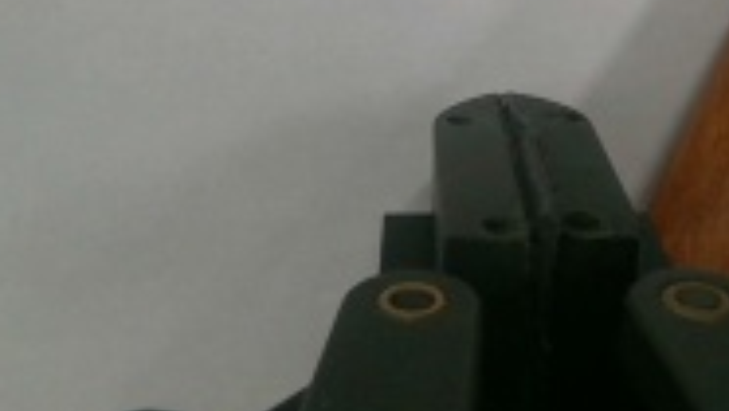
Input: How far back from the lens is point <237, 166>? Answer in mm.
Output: 117
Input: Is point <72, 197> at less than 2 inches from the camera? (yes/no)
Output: No.
